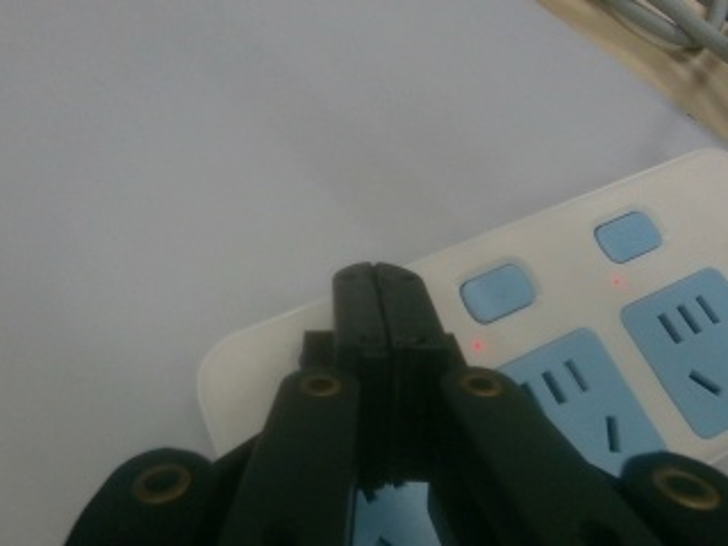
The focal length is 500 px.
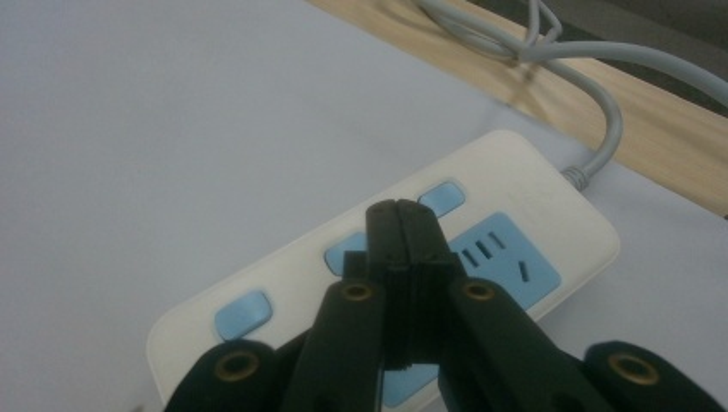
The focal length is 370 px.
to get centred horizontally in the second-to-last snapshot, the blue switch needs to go left.
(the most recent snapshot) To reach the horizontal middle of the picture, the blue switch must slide right.
